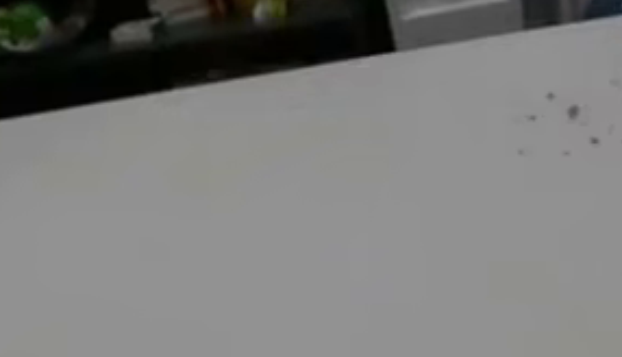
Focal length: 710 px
**Question:** how far away is the point at x=425, y=257 from the camera in this shot
A rough figure will do.
**Answer:** 42 cm

**Question:** How far off is the point at x=394, y=325 from whoever took this picture? A rough figure will do.
**Answer:** 38 cm

**Question:** how far away is the point at x=185, y=20 from the camera in this shot
A rough figure will do.
**Answer:** 201 cm

**Question:** How far do you reckon the point at x=425, y=257 is from the point at x=209, y=327? A rough figure will do.
**Answer:** 14 cm

**Question:** I want the one farther from the camera, the point at x=209, y=327 or the point at x=551, y=42.
**Answer:** the point at x=551, y=42

